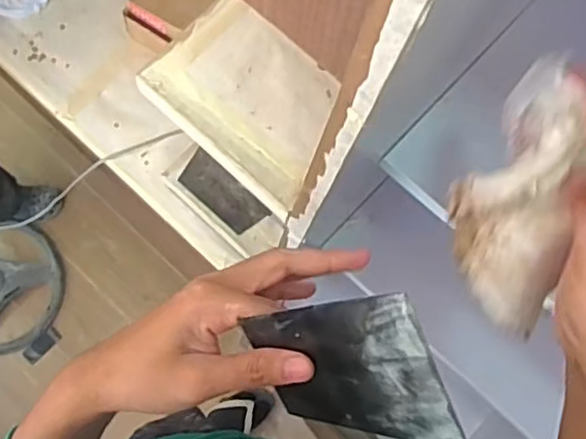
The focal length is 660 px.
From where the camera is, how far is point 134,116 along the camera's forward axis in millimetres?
1174

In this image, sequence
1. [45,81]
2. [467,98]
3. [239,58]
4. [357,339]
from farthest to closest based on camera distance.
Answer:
[45,81] → [467,98] → [239,58] → [357,339]

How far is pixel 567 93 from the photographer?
360mm

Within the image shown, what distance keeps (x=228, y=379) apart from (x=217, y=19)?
15.73 inches

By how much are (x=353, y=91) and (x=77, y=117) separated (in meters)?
0.91

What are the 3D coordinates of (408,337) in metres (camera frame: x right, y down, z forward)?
(0.057, 0.060, 0.341)

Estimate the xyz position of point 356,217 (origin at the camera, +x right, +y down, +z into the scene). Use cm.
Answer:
(9.4, -0.2, 104.3)

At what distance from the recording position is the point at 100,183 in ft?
6.32

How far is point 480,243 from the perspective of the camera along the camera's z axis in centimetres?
44.4

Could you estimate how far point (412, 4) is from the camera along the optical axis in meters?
0.27

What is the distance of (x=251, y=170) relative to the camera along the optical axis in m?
0.61

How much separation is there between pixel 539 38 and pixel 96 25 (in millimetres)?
783

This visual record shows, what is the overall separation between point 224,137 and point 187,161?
0.966 feet

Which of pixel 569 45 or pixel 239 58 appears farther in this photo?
pixel 569 45

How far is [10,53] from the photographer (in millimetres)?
1157

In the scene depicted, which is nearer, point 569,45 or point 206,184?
point 569,45

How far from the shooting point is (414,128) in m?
0.68

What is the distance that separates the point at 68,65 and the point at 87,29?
81 millimetres

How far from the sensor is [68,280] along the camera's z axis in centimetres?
184.8

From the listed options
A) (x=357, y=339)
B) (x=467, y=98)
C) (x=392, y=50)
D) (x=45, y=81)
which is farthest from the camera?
(x=45, y=81)

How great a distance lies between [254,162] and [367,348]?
0.30 m

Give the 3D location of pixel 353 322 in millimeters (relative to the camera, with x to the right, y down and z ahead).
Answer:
(30, 54, 345)

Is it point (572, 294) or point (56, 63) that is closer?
point (572, 294)
